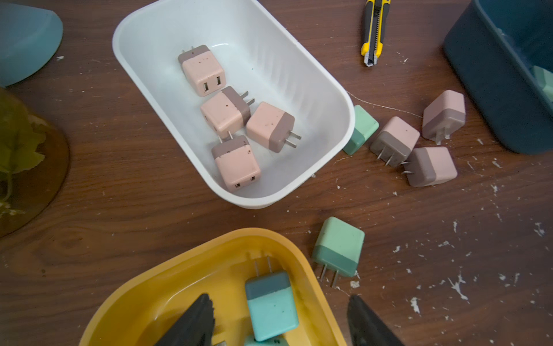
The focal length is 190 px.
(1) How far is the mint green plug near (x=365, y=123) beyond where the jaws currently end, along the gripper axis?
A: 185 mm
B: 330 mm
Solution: A: 185 mm
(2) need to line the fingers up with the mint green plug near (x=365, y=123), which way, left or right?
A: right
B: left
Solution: A: right
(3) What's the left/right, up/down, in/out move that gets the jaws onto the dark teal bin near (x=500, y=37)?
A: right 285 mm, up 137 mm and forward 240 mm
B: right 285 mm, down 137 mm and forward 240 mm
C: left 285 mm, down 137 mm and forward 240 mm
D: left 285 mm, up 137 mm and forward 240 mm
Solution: A: right 285 mm, up 137 mm and forward 240 mm
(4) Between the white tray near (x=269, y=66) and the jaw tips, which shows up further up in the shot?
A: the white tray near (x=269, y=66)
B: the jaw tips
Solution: A: the white tray near (x=269, y=66)
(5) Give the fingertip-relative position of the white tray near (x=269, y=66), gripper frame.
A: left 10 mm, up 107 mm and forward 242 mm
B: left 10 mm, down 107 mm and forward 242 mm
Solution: A: left 10 mm, up 107 mm and forward 242 mm
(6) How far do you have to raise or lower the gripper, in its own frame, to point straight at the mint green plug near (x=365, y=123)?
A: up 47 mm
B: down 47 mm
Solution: A: up 47 mm
